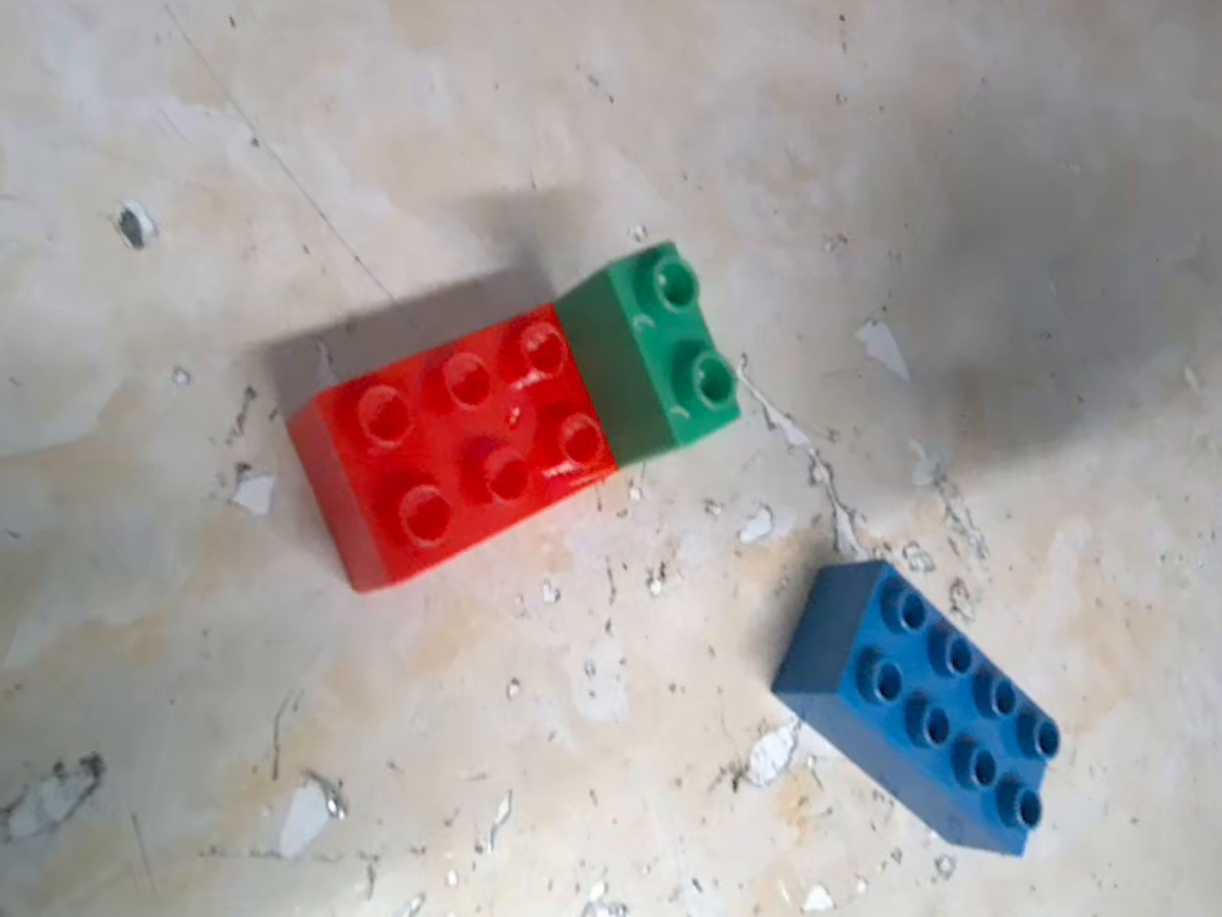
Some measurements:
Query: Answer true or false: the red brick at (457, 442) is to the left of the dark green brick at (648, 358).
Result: True.
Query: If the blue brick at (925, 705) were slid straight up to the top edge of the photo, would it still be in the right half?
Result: Yes.
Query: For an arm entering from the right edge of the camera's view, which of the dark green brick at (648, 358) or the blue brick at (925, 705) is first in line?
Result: The blue brick.
